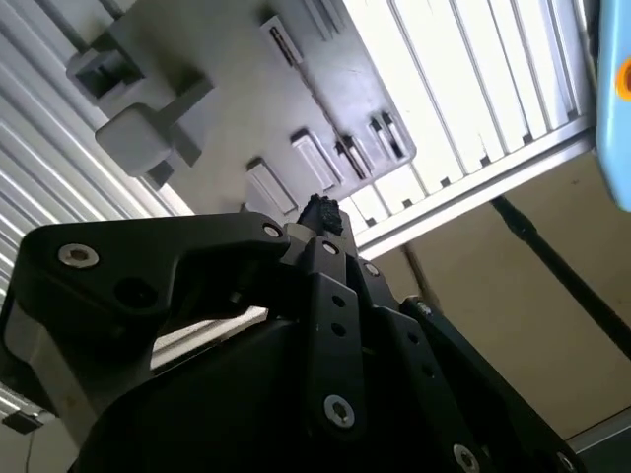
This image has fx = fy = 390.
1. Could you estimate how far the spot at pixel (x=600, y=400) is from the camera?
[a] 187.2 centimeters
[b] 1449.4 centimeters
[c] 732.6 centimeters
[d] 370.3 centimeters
a
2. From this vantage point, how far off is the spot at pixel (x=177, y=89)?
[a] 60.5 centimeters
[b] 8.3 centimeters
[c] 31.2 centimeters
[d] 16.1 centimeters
c
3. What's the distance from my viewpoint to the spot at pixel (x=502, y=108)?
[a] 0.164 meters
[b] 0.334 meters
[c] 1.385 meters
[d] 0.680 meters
b
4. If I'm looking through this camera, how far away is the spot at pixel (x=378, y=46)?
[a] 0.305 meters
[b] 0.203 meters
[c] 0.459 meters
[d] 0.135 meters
a
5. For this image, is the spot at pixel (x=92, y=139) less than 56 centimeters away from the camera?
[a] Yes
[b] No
a
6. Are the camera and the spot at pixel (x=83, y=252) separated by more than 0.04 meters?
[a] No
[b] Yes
b
